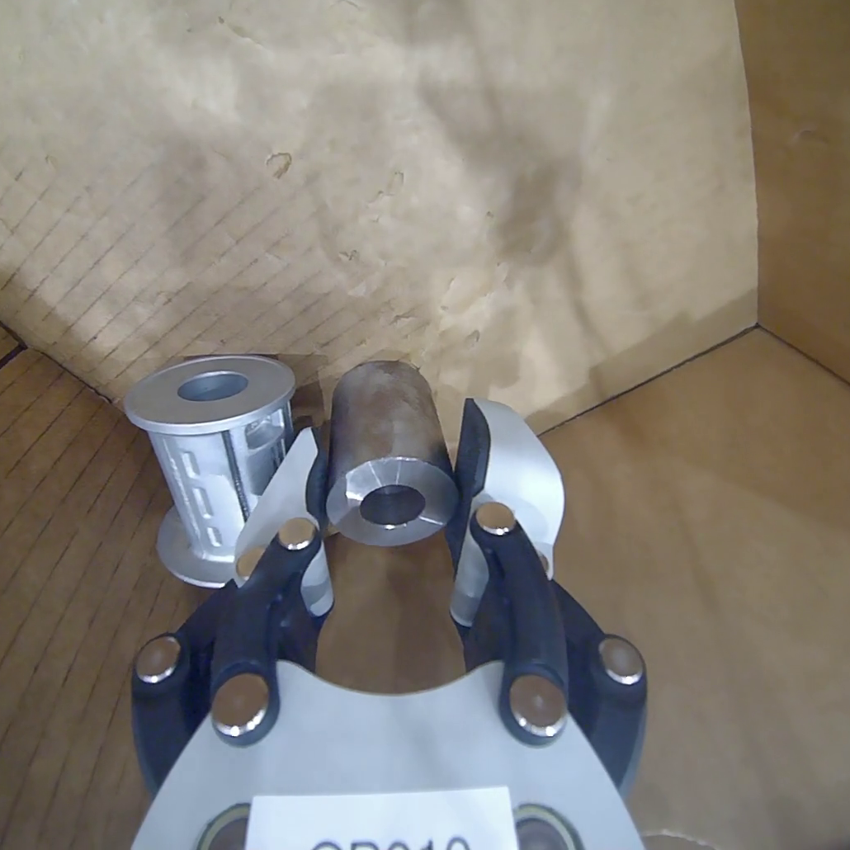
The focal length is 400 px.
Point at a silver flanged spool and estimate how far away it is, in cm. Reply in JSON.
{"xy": [211, 441], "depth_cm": 10.3}
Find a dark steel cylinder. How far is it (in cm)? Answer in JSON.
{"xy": [385, 448], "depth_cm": 10.5}
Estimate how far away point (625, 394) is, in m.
0.162
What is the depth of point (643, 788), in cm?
8.6
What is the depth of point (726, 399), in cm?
13.6
